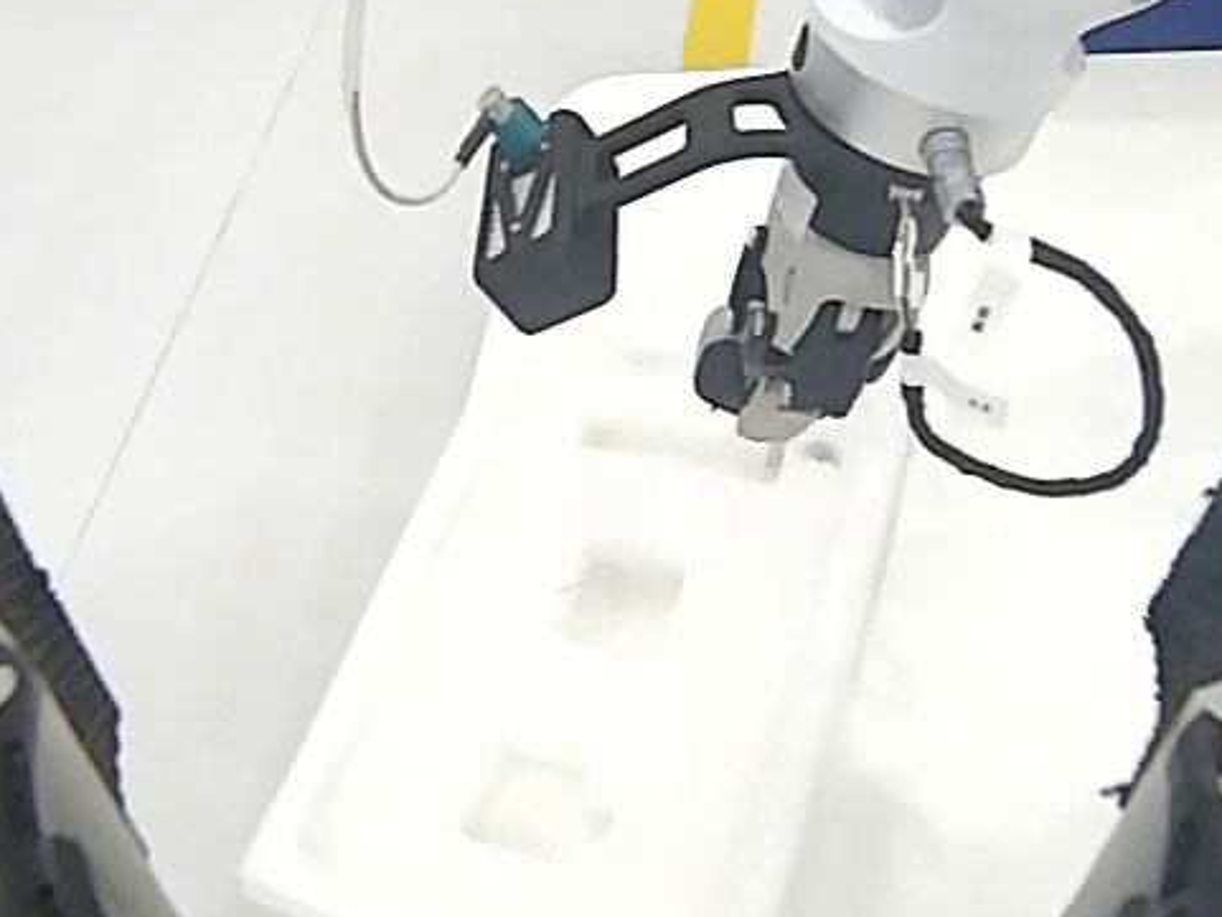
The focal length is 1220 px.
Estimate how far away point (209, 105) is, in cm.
186.9
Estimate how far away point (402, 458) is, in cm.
137.3
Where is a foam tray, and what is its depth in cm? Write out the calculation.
Position in the image: (585, 720)
Edge pixels: (418, 511), (856, 675)
Size in the image = √((856 - 418)² + (675 - 511)²) = 468 px
Physical size ≈ 20.3 cm
Depth = focal length × physical size / size in the image = 1220 × 20.3 / 468 = 52.9 cm
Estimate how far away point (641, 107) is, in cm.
77.4
